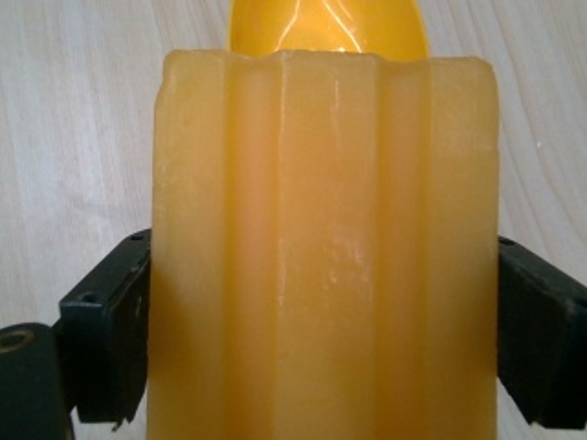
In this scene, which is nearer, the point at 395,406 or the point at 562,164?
the point at 395,406

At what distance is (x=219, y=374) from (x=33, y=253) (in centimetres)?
15.6

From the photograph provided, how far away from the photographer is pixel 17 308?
180mm

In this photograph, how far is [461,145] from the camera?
0.077 metres

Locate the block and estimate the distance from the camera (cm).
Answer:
(323, 228), 7.4 cm

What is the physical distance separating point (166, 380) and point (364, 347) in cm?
3.8

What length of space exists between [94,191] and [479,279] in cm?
17.8

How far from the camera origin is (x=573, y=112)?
0.220 m

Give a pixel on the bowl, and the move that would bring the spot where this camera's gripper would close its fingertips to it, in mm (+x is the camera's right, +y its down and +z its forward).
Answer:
(327, 28), offset (14, -107, 96)

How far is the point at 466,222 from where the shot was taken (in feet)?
0.254

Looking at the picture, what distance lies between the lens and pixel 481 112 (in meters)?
0.077

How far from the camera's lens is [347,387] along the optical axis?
0.245ft

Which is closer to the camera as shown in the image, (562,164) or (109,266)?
(109,266)

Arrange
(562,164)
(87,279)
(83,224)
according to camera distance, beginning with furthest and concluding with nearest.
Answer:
(562,164)
(83,224)
(87,279)

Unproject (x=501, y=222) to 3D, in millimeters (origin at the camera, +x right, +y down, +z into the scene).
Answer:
(105, 1, 206)

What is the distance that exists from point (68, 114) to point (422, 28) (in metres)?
0.193

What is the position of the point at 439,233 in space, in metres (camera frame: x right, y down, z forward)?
(0.028, 0.003, 0.077)

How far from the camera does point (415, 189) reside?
7.7 centimetres

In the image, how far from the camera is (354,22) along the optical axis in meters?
0.211
